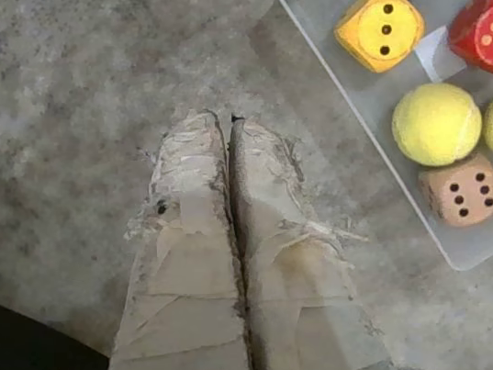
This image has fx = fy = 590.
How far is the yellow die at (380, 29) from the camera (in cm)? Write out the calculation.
Actual span: about 5.3 cm
Endpoints: (355, 57), (407, 1)
Span in the image = sqrt((407 - 355)^2 + (57 - 1)^2) = 76 px
Distance = focal length * actual span / span in the image = 590 * 5.3 / 76 = 41.1 cm
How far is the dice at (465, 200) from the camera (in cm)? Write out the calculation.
Actual span: about 5.2 cm
Endpoints: (453, 165), (474, 224)
Span in the image = sqrt((474 - 453)^2 + (224 - 165)^2) = 63 px
Distance = focal length * actual span / span in the image = 590 * 5.2 / 63 = 48.7 cm
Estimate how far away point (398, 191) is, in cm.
51.1
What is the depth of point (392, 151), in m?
0.50
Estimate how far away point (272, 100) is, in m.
0.50
